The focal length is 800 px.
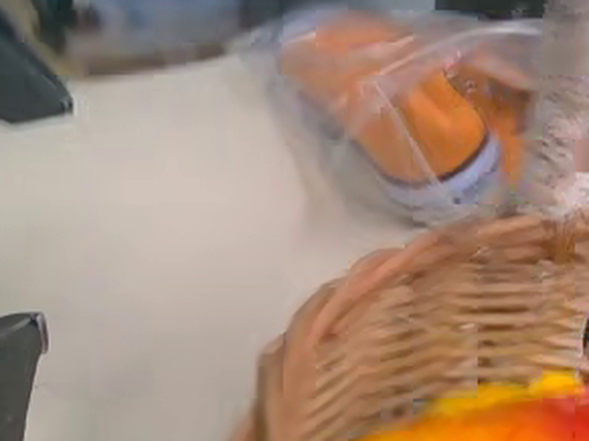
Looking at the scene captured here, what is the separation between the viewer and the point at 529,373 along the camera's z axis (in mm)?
270

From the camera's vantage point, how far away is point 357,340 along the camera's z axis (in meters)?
0.220

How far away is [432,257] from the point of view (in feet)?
0.783

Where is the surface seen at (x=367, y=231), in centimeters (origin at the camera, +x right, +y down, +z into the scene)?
(4.0, 0.7, 44.4)

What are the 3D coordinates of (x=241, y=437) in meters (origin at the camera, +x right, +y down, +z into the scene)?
(-0.012, 0.048, 0.174)

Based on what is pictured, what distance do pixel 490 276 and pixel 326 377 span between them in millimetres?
77

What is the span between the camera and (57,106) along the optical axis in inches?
9.44

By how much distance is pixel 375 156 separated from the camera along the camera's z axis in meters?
0.426

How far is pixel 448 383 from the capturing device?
25.6 centimetres

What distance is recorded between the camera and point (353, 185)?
0.493 metres

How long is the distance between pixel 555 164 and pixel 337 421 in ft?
0.331

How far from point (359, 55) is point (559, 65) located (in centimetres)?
29.9

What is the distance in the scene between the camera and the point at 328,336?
209 millimetres

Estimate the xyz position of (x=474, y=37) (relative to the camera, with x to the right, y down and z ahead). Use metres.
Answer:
(0.085, -0.086, 0.392)

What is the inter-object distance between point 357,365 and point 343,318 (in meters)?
0.015

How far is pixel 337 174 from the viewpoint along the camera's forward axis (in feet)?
1.658
